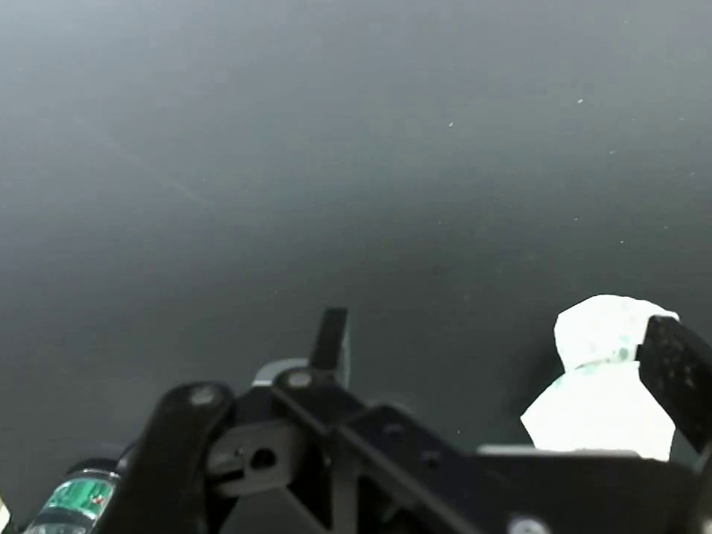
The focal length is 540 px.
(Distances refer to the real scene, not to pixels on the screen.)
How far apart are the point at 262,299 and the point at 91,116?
23.1cm

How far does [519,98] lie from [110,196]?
39.9 cm

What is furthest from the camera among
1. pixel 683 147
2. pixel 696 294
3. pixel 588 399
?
pixel 696 294

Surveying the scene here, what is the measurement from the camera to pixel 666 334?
14.0 cm

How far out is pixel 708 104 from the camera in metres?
0.490

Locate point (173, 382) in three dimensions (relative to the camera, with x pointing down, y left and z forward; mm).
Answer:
(128, 200, 620)

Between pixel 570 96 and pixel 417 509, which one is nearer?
pixel 417 509

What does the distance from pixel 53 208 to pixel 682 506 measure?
58.9 centimetres

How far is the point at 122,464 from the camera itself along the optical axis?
65.8 cm

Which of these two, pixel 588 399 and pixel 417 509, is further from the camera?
pixel 588 399

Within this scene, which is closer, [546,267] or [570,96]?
[570,96]

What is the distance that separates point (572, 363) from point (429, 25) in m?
0.357

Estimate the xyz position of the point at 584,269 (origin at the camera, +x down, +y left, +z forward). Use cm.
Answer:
(0.3, -23.9, 55.3)

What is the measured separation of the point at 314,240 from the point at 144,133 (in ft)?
0.603

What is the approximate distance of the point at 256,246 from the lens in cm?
55.8

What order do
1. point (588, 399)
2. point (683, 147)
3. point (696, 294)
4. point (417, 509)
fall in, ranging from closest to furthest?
point (417, 509) → point (588, 399) → point (683, 147) → point (696, 294)

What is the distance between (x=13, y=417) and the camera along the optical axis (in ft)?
2.111

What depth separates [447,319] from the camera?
22.77 inches

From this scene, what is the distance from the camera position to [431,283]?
1.852 feet

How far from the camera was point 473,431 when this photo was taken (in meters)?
0.632

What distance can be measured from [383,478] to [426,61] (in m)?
0.461

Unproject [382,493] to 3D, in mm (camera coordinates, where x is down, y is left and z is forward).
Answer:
(38, -4, 90)

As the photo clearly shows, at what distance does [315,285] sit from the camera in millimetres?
569
